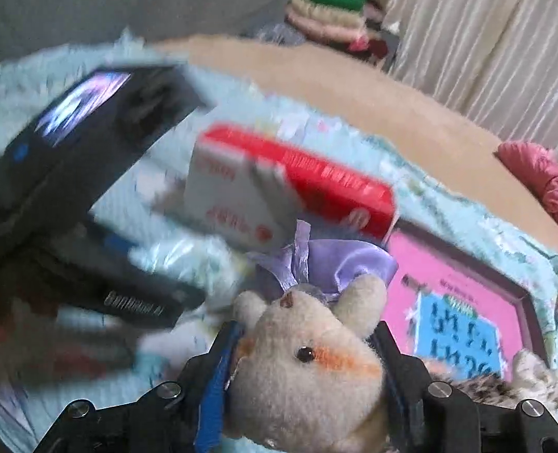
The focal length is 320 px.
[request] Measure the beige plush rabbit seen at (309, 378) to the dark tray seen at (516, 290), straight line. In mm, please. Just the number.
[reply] 366
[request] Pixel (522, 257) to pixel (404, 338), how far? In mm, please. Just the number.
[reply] 383
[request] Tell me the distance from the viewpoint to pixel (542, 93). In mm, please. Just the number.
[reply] 1947
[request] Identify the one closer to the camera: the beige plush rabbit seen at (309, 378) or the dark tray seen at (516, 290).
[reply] beige plush rabbit
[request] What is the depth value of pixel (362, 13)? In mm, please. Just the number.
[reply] 1578
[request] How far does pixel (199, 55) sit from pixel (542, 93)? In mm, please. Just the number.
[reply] 2902
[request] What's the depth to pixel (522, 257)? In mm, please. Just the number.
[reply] 440
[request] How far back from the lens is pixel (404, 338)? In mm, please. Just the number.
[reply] 235
